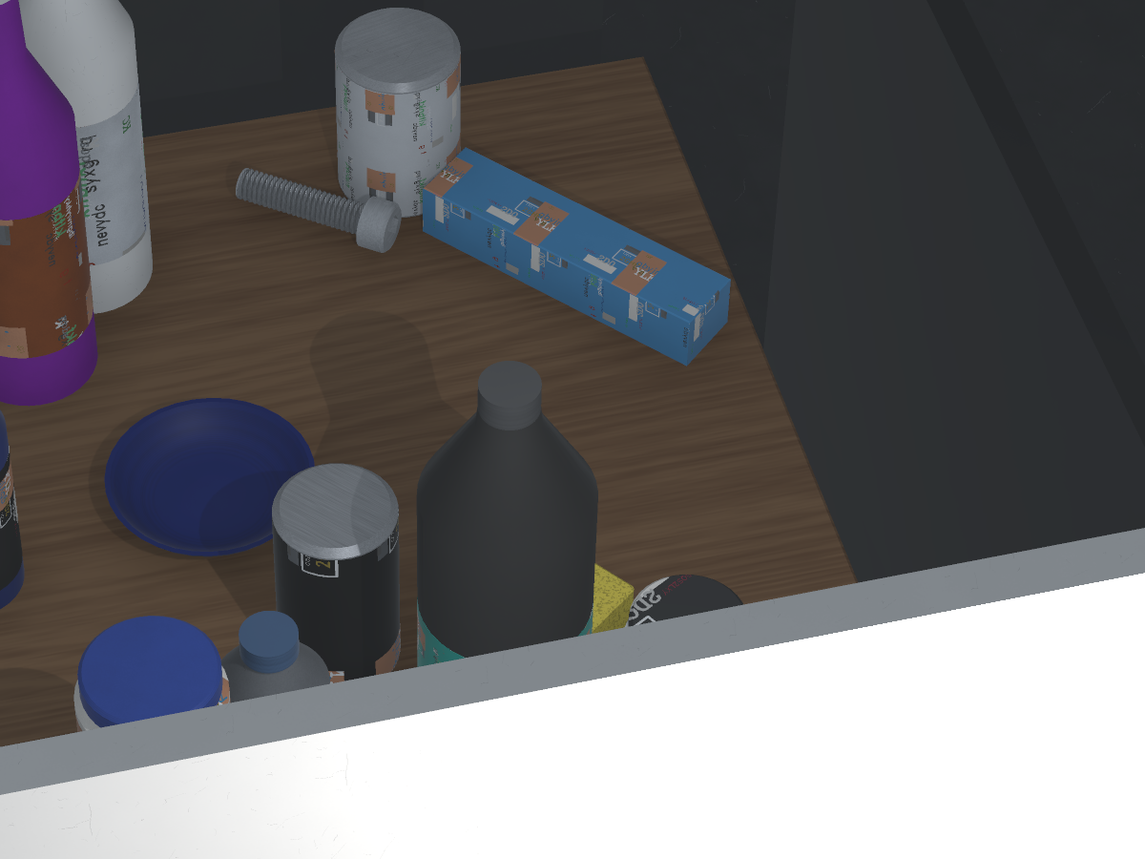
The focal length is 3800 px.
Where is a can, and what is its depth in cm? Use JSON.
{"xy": [340, 567], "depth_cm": 196.2}
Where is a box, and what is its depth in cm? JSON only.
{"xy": [576, 256], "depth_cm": 222.1}
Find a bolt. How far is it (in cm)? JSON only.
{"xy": [324, 208], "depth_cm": 226.6}
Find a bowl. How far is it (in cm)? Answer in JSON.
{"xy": [203, 475], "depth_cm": 214.4}
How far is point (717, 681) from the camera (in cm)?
133.8
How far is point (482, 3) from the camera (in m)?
2.499
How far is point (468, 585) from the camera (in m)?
1.827
